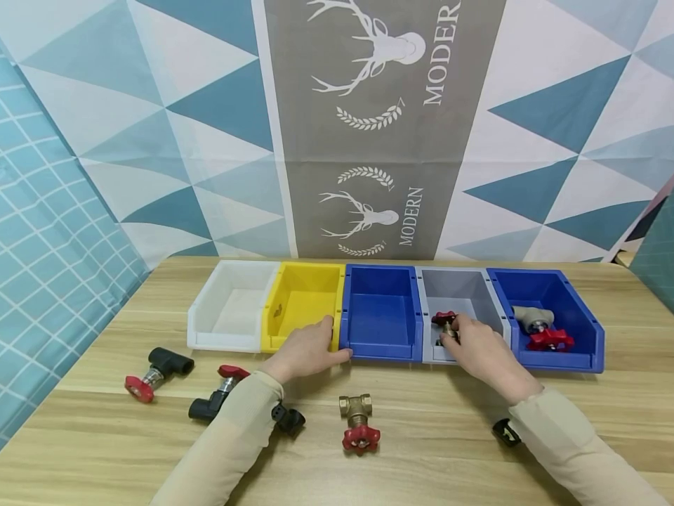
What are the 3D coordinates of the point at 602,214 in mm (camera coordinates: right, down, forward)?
(487, -78, 607)

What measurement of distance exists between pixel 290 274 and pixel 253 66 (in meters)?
0.375

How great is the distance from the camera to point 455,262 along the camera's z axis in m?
0.711

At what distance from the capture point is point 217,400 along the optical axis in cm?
43.4

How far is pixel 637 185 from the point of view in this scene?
0.560 meters

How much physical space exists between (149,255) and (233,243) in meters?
0.195

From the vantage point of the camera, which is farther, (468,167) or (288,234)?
(288,234)

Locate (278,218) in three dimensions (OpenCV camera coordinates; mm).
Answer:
(-120, -79, 663)

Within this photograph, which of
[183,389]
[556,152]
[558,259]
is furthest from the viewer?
[558,259]

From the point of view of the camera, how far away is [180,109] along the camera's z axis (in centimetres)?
51.6

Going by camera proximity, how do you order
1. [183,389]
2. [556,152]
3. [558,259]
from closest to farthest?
[183,389] → [556,152] → [558,259]

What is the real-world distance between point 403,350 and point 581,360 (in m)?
0.246

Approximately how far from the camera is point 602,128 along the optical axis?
1.644 ft

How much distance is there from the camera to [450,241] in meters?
0.673

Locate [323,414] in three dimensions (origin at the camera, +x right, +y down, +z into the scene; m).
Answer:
(-0.019, 0.243, 0.442)

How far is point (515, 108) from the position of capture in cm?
48.5

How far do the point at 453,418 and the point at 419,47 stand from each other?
54.9 cm

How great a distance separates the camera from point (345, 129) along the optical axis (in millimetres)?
514

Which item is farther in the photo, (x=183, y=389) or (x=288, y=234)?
(x=288, y=234)

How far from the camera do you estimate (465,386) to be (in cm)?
47.8

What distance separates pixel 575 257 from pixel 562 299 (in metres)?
0.217

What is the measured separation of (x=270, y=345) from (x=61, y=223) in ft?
1.409

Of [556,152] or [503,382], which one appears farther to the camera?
[556,152]
